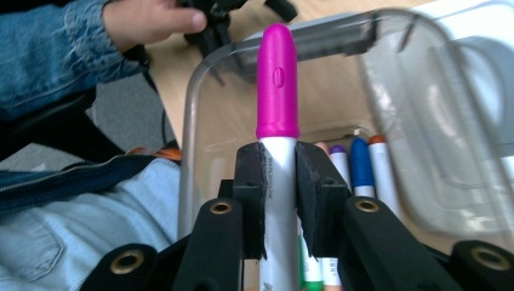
**Which way does the magenta-capped marker near (277, 84) slide in the picture if it's pulled toward the blue marker near (363, 181), left or right?
a: left b: right**
b

**Copying the photo's arrangement of the magenta-capped marker near (277, 84) and the blue marker near (363, 181) onto a shelf, which side would the magenta-capped marker near (277, 84) occupy, left or right?
a: left b: right**
a

**If the robot collected items in top-down order as shown in the photo, which of the magenta-capped marker near (277, 84) or the blue marker near (363, 181) would be collected later?
a: the blue marker b: the magenta-capped marker**
a

